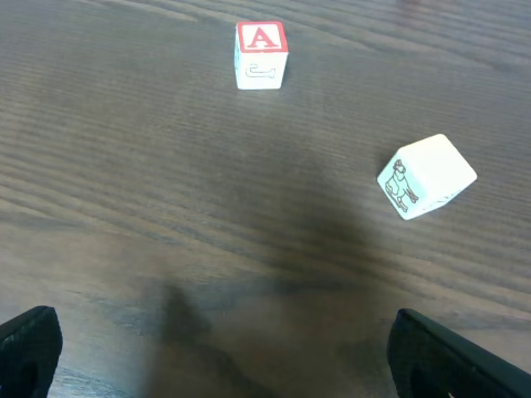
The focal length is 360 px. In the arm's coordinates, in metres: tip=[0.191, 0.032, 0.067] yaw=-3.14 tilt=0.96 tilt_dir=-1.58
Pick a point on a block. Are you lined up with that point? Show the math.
Block: at (426, 175)
Going straight down, the gripper lands at: (215, 356)
Offset right in the picture ≈ 0.103 m
Offset up in the picture ≈ 0.082 m
Picture right, in the arm's axes = (cos(yaw), sin(yaw)) = (cos(-3.14), sin(-3.14)) = (-1.000, -0.002)
Picture up, in the arm's axes = (-sin(yaw), cos(yaw)) = (0.002, -1.000)
Move = offset right × picture right + offset up × picture up = 0.103 × (-1.000, -0.002) + 0.082 × (0.002, -1.000) = (-0.103, -0.082) m
New position = tip + move = (0.191, 0.032) + (-0.103, -0.082) = (0.088, -0.050) m
Distance to move = √((-0.103)² + (-0.082)²) = 0.132 m
Lined up (within 0.02 m)? 0.132 ≥ 0.02, so no
